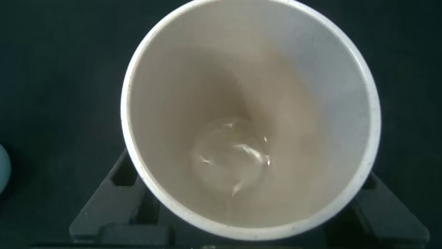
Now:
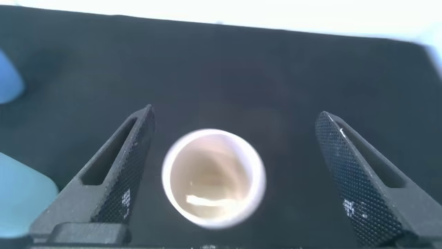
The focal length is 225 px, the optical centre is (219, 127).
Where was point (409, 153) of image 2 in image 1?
out of view
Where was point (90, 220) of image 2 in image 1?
on the gripper
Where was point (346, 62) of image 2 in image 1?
out of view
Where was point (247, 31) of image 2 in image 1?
out of view
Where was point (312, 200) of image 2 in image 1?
[395, 162]
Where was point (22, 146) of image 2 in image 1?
out of view
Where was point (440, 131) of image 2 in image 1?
out of view
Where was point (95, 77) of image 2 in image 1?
out of view
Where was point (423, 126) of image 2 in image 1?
out of view
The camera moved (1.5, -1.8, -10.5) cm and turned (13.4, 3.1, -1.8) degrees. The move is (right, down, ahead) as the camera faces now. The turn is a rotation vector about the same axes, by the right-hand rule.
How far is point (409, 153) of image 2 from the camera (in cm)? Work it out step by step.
Same point in image 1: out of view, so can't triangulate
Depth ≈ 32.1 cm
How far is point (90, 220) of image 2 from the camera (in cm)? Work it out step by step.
Same point in image 1: it moves with the camera, so can't triangulate
Depth ≈ 6.9 cm
